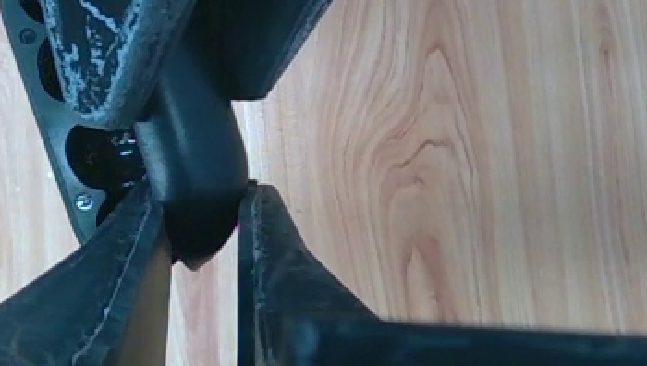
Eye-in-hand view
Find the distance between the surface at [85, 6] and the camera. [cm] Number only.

10.4

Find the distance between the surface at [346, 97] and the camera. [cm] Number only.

34.0

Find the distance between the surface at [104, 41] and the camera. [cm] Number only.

10.6

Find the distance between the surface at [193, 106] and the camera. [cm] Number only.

12.8

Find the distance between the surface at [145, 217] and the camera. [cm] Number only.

12.3

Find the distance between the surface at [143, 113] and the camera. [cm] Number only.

12.7

